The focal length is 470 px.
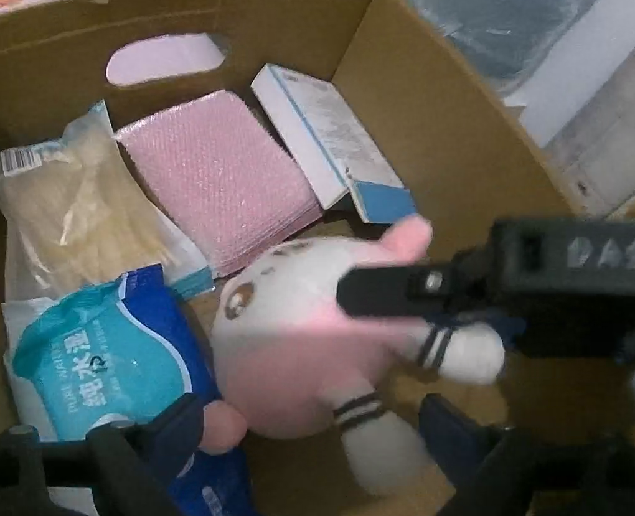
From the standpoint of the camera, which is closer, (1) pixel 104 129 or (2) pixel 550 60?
(1) pixel 104 129

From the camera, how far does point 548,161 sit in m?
0.223

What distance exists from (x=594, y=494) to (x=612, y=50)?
793 millimetres

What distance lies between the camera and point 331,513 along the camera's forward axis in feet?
0.662

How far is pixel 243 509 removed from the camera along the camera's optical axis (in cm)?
16.3

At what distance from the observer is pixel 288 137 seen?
0.276 metres

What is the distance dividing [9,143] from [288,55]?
0.614ft

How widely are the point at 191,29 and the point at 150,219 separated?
0.114m

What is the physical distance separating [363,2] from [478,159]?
0.134 m

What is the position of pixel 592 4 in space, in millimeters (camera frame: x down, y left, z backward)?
(-435, -458, -591)

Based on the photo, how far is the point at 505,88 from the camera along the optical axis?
0.697 metres

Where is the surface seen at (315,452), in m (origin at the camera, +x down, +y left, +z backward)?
(0.096, 0.001, -0.215)

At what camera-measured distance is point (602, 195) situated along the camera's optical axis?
0.531 metres

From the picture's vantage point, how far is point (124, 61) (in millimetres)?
286

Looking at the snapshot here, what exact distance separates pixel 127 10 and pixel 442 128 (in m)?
0.192

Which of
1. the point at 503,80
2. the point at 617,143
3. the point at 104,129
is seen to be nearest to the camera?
the point at 104,129

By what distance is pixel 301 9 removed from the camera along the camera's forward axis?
26.4 cm

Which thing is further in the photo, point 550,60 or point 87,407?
point 550,60

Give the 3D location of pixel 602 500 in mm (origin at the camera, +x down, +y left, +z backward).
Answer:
(39, -48, -59)

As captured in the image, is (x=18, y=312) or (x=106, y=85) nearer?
(x=18, y=312)

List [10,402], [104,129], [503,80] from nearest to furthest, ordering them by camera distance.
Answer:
[10,402] < [104,129] < [503,80]

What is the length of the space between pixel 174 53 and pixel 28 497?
0.321 m

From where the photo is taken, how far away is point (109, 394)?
0.534 feet
